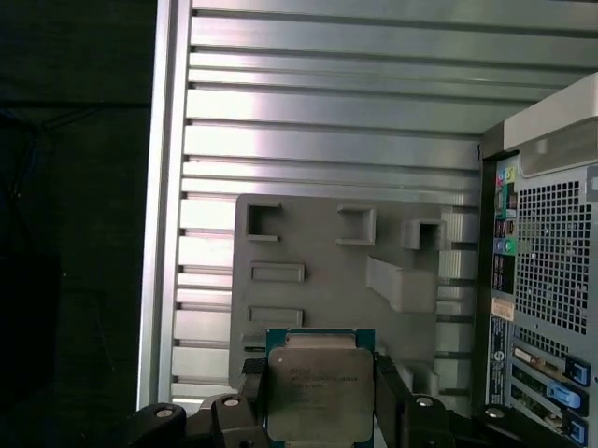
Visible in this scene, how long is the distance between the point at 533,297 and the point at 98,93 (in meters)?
1.371

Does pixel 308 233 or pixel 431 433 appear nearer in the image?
pixel 431 433

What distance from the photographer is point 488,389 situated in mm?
384

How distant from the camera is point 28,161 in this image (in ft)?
3.882

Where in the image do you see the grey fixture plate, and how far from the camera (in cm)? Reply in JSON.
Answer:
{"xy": [326, 270], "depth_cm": 39.3}

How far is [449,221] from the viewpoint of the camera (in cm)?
40.0

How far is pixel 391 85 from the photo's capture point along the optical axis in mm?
401

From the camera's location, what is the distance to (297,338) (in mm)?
159

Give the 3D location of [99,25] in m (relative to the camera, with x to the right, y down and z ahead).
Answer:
(-0.670, -0.686, 1.243)

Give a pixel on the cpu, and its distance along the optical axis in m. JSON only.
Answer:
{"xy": [320, 391], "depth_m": 0.148}

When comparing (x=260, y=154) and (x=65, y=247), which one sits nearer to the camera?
(x=260, y=154)

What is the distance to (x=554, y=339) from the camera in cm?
28.6

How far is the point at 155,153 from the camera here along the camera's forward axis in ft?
1.310

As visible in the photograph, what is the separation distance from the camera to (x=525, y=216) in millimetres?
332

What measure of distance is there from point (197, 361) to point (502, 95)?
44.0 cm

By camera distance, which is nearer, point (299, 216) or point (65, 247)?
point (299, 216)

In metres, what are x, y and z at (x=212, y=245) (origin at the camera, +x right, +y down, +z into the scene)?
(-0.091, 0.018, 0.400)

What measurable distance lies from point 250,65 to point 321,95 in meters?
0.084

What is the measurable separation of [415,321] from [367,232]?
0.114m
